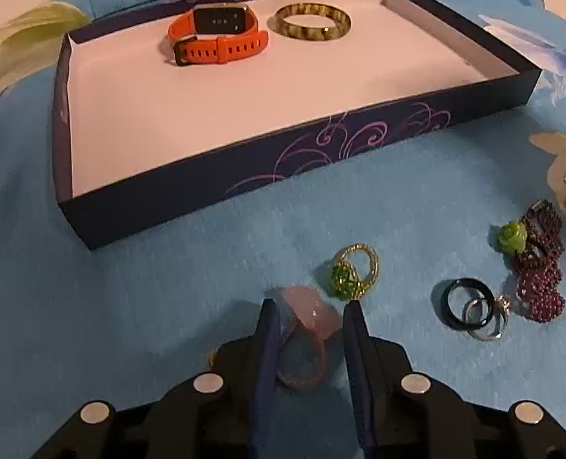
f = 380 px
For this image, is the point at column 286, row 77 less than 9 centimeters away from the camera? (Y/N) N
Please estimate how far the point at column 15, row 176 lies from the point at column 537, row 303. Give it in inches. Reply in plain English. Measured in 3D, the distance from the point at column 15, row 176 to the point at column 537, row 303 is 10.6 inches.
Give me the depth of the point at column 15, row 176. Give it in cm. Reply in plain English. From the viewpoint of this photo, the point at column 15, row 176 is 17.2 centimeters away.
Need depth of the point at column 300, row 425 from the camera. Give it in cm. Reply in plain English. Looking through the camera, the point at column 300, row 425 is about 10.9 centimeters away.
